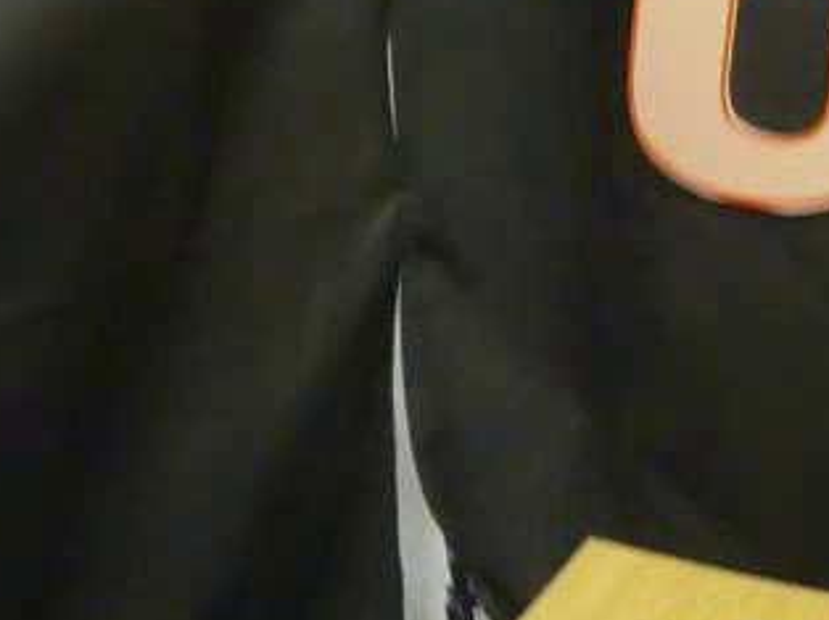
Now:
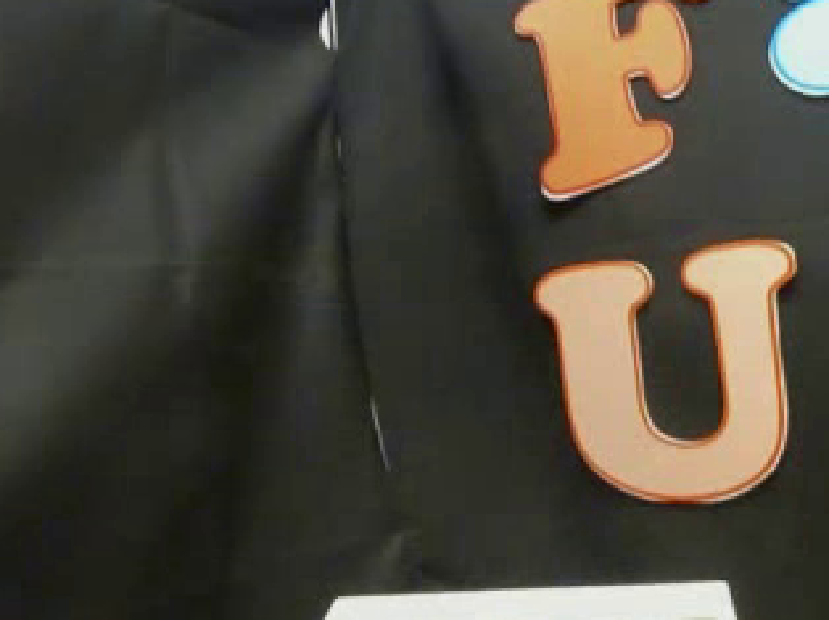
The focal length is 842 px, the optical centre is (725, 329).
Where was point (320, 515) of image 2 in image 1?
[307, 170]
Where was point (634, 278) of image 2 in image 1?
out of view
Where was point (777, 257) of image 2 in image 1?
out of view
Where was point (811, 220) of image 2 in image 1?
out of view
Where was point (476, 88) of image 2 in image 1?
out of view
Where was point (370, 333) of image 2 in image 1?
out of view
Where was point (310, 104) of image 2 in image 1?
out of view
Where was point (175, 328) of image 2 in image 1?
out of view
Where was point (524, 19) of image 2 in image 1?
out of view
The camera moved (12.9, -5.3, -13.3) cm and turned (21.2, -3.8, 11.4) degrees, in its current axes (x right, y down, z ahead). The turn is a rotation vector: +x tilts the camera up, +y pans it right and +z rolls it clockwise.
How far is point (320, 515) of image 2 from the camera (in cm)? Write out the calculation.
Match in image 1: (307, 170)
Lens distortion: too large to triangulate
Depth ≈ 94.9 cm
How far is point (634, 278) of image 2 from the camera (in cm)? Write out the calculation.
Match in image 1: out of view, so can't triangulate
Depth ≈ 94.7 cm
